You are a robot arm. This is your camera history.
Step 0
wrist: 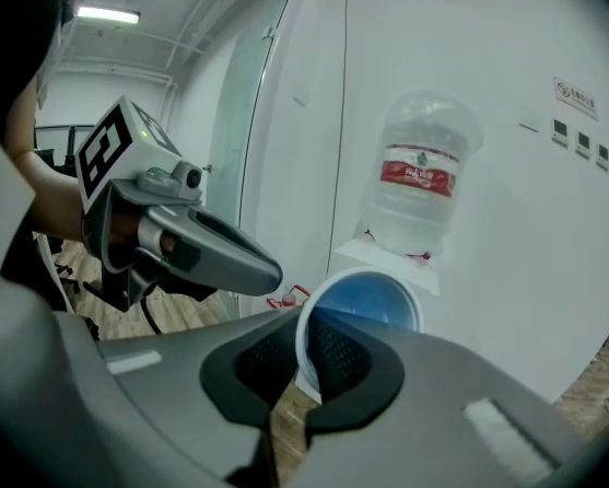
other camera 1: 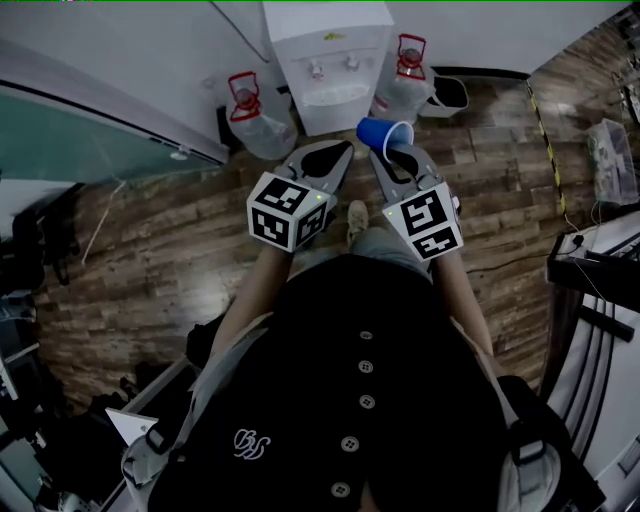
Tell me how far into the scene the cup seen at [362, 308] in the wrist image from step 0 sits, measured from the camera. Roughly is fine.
128 mm
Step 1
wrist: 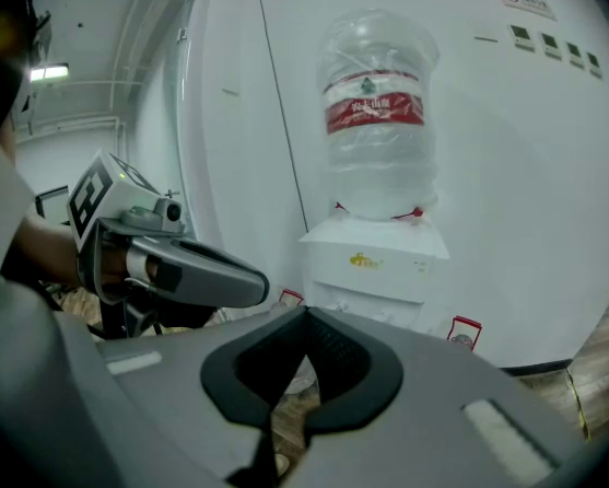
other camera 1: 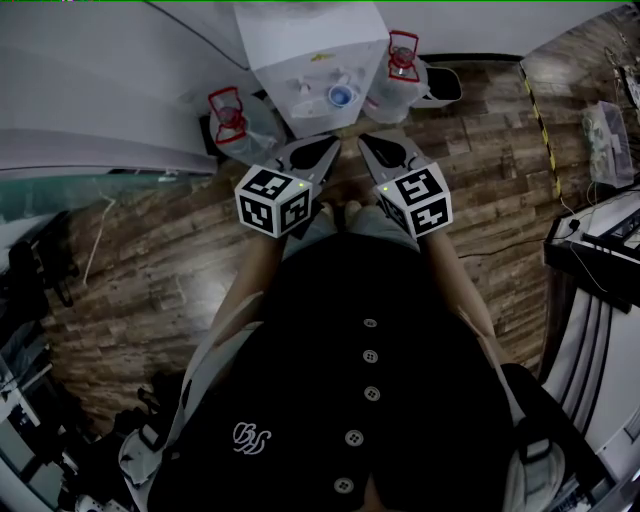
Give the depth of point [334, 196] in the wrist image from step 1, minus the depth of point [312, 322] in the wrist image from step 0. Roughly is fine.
308 mm
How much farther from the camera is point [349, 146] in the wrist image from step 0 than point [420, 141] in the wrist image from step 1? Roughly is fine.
394 mm
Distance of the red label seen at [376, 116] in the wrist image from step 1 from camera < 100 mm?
nope
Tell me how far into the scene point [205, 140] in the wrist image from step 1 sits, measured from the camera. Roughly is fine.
517 mm
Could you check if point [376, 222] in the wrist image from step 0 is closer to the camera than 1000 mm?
yep
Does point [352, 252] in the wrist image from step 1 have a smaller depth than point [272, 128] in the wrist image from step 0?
yep
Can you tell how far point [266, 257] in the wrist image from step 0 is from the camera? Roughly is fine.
129 mm
